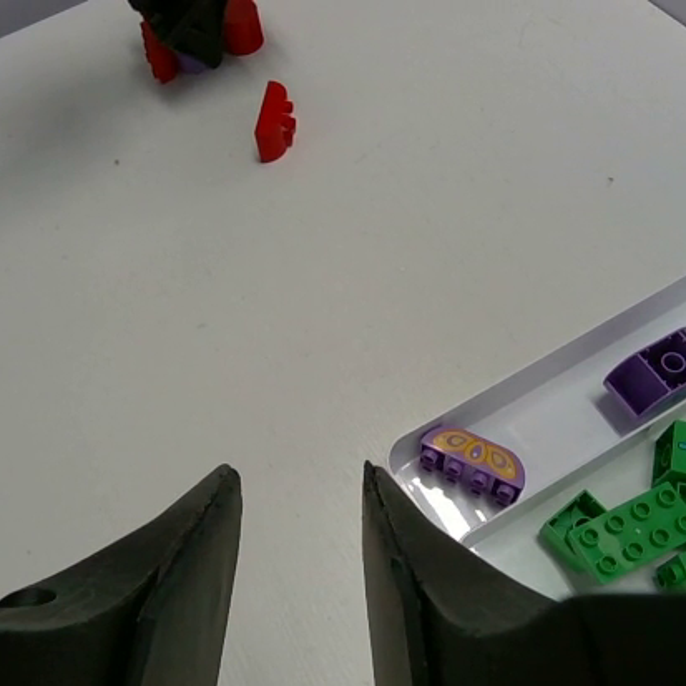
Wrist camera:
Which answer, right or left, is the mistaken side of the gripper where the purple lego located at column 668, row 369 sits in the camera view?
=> Left.
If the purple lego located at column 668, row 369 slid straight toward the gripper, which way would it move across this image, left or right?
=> Left.
